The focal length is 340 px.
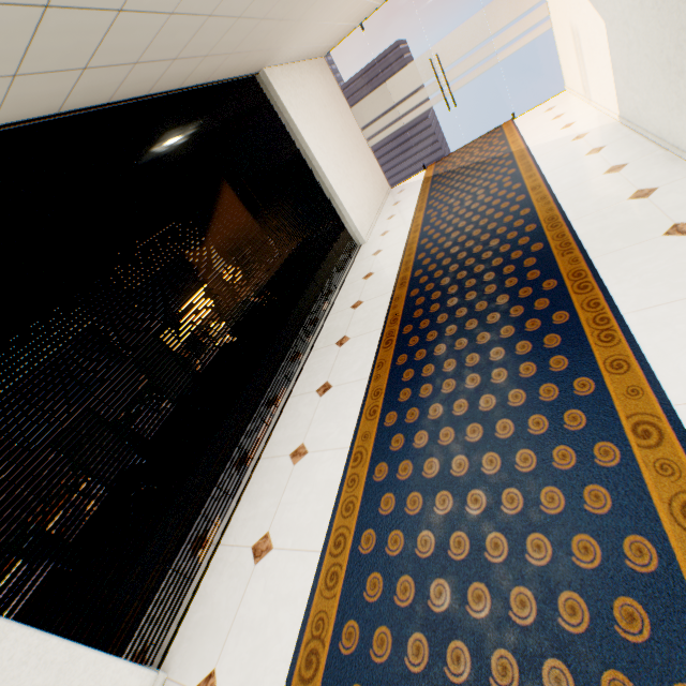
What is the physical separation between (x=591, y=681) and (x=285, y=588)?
1.54 metres

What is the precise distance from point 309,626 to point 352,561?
378 millimetres

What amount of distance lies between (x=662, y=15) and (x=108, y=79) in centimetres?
431

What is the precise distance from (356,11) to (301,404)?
21.2 ft

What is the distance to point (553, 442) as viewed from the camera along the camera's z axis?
1846 mm

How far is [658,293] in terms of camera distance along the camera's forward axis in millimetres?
2178

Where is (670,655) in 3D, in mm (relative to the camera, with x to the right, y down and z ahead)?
(1082, 1033, 1134)

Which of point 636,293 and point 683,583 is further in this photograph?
point 636,293

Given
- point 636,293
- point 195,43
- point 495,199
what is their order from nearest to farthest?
1. point 636,293
2. point 195,43
3. point 495,199

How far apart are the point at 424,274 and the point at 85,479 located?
12.0ft

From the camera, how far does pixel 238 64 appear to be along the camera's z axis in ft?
13.7

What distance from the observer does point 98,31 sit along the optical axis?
2061 millimetres

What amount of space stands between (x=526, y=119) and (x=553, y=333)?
20.5ft

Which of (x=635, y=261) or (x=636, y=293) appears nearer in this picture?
(x=636, y=293)

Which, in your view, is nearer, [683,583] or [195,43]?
[683,583]

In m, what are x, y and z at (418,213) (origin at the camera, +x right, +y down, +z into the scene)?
(1.30, -2.23, 5.91)

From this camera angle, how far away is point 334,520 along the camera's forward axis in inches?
88.4

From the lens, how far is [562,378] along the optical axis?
6.87 ft

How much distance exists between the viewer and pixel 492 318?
112 inches

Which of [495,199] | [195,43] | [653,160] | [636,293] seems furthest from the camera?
[495,199]

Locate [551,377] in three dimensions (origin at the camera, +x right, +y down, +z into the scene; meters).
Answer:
(1.30, 0.22, 2.14)

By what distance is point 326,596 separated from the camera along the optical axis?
1.91 m

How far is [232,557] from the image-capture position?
250 cm
